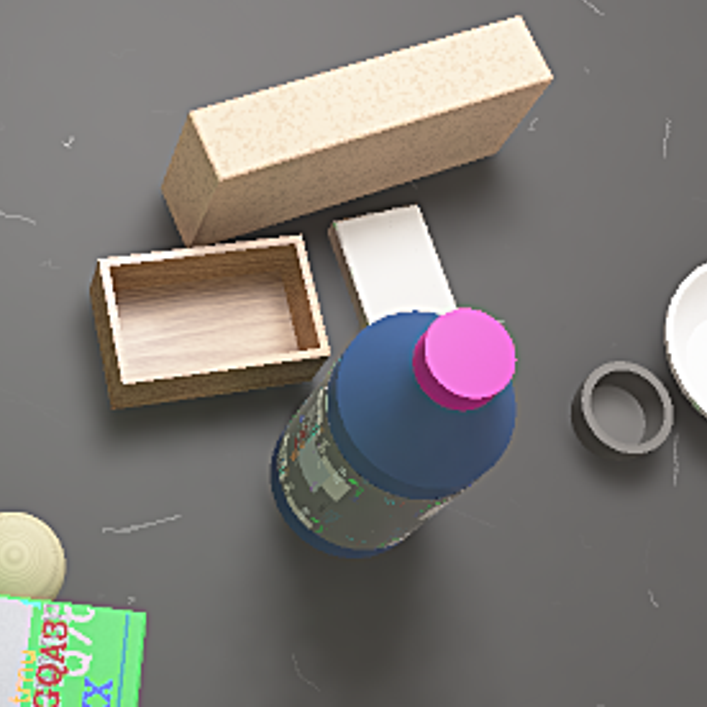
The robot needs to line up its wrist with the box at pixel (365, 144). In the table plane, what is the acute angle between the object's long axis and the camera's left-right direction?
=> 25°
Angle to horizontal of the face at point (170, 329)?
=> 0°
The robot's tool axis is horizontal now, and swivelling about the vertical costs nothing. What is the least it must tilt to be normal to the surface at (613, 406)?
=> 90°
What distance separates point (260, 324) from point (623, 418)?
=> 157 mm
